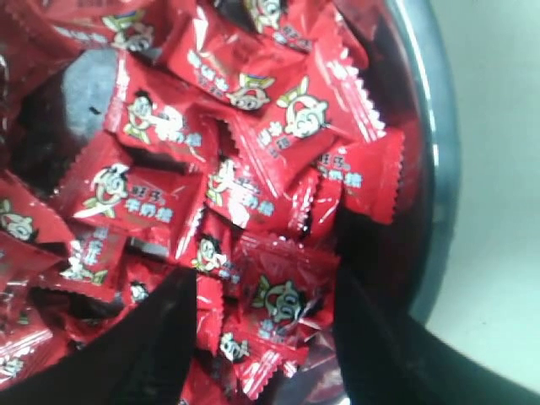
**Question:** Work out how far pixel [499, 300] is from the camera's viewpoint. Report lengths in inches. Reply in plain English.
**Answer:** As far as I can tell, pixel [499, 300] is 6.4 in from the camera.

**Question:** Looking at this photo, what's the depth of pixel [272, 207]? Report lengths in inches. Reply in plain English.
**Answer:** Measured from the camera, pixel [272, 207] is 5.1 in away.

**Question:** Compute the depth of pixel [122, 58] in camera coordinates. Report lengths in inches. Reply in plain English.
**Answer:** Pixel [122, 58] is at a depth of 4.8 in.

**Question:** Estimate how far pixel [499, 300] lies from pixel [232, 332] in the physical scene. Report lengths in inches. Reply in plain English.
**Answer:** The direct distance between pixel [232, 332] and pixel [499, 300] works out to 4.1 in.

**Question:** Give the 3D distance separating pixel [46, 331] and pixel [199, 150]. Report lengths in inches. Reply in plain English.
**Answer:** The Euclidean distance from pixel [46, 331] to pixel [199, 150] measures 3.5 in.

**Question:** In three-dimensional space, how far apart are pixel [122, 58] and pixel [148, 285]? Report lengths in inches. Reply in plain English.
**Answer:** Taking depth into account, pixel [122, 58] and pixel [148, 285] are 3.0 in apart.

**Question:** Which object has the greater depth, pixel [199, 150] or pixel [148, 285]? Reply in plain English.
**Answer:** Comparing pixel [148, 285] and pixel [199, 150], the more distant object is pixel [148, 285].

